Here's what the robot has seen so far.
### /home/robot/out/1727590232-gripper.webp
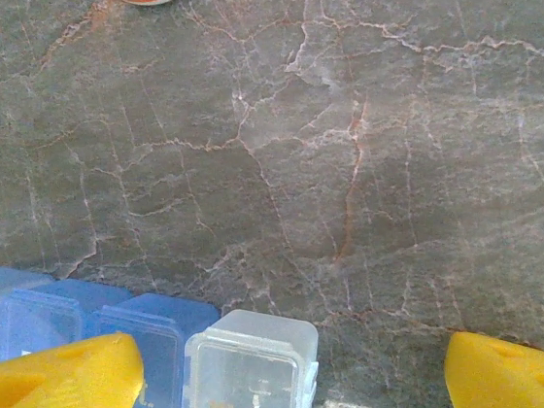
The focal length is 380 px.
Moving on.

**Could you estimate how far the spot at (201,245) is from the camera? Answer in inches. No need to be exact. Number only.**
4

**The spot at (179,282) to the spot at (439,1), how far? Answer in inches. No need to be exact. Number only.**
4

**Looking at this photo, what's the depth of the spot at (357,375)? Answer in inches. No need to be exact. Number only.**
4

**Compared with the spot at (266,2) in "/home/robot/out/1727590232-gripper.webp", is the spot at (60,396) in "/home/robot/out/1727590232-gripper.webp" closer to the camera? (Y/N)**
Y

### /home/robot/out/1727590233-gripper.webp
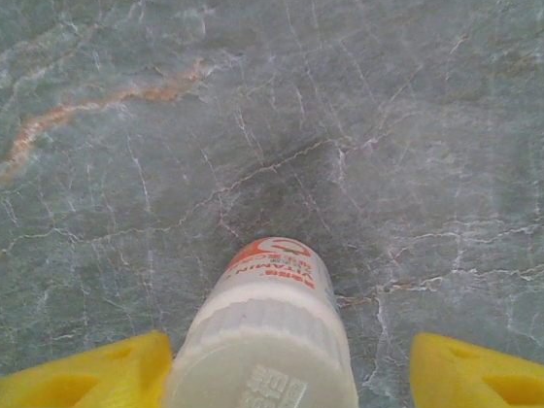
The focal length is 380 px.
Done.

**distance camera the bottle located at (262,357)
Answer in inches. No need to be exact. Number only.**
3

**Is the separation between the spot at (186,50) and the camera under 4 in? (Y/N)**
N

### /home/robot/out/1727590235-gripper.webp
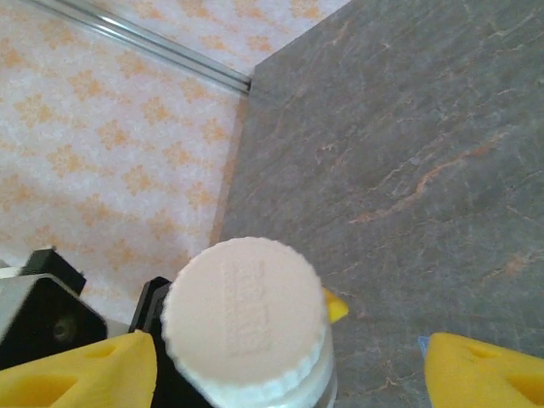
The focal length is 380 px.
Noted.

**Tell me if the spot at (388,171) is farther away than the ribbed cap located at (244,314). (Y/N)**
Y

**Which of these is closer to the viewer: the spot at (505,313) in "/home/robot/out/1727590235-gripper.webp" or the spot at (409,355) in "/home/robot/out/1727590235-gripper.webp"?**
spot at (505,313) in "/home/robot/out/1727590235-gripper.webp"

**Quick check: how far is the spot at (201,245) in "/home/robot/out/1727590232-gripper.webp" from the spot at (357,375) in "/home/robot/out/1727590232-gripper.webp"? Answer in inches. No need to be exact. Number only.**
2

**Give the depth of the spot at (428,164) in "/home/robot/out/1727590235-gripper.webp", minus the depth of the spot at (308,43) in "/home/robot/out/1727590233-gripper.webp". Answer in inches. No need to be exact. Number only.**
8

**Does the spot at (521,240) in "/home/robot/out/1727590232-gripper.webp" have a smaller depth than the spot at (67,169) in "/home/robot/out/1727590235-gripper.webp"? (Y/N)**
Y

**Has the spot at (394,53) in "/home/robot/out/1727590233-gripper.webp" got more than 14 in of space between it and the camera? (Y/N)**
N

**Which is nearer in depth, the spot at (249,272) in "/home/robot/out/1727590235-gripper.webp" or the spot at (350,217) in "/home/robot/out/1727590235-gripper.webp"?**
spot at (249,272) in "/home/robot/out/1727590235-gripper.webp"

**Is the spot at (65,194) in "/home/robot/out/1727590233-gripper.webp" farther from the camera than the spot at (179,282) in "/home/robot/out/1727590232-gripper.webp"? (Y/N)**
Y

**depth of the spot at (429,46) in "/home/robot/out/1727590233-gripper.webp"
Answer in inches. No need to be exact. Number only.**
6

